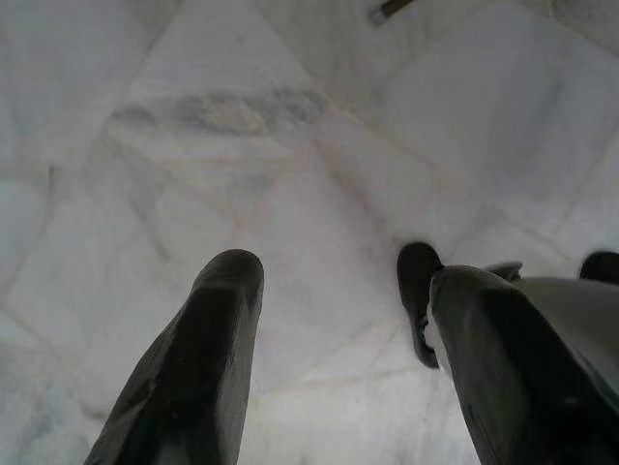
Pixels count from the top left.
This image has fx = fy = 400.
**how far past the spot at pixel (538, 170) is the spot at pixel (62, 396), depth-wise
Measure in cm. Number only.**
9.4

**Let me check the distance from the spot at pixel (584, 272) to the spot at pixel (79, 361). Measure in cm. Number only.**
85.4

**Depth check: is the spot at pixel (42, 366) in front of the spot at pixel (584, 272) from the camera's point of view? Answer yes or no.**
no

**At what distance from the camera does the spot at pixel (79, 361) appear? Measure in cm. Number only.**
70.4

**please estimate depth for the spot at pixel (276, 168)
Measure in cm. Number only.**
65.9

**Guess how far the spot at pixel (427, 355) is from the lens. Measure in cm. Number only.**
61.7

**I want to know how far the spot at pixel (427, 355) is from the spot at pixel (538, 170). Measure in cm. Number only.**
33.5

